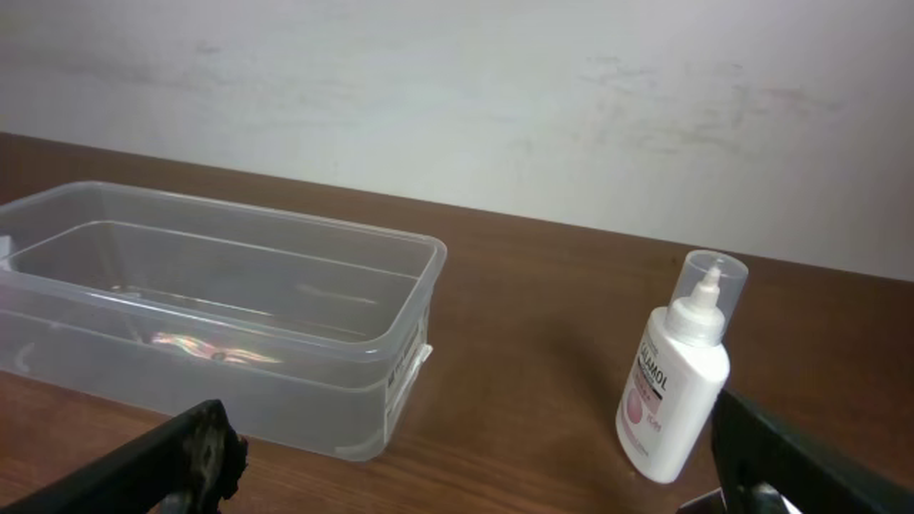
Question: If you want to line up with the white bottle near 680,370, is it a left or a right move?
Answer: right

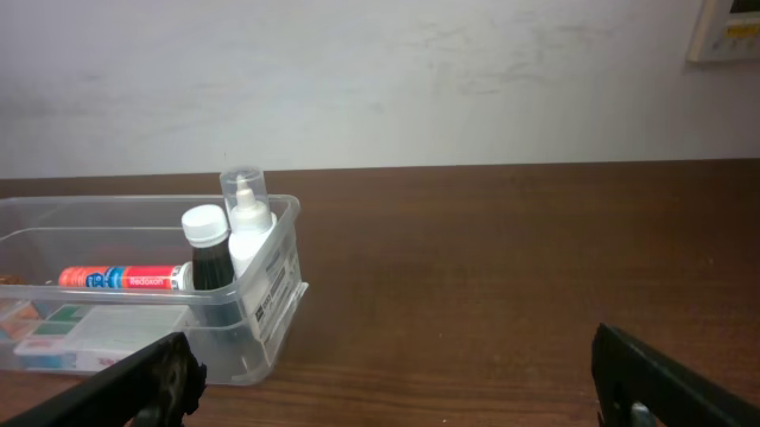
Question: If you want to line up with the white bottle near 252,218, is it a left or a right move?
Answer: left

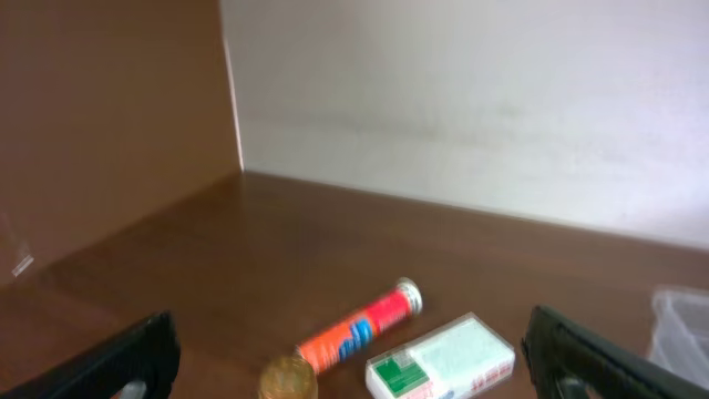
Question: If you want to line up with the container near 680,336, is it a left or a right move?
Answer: right

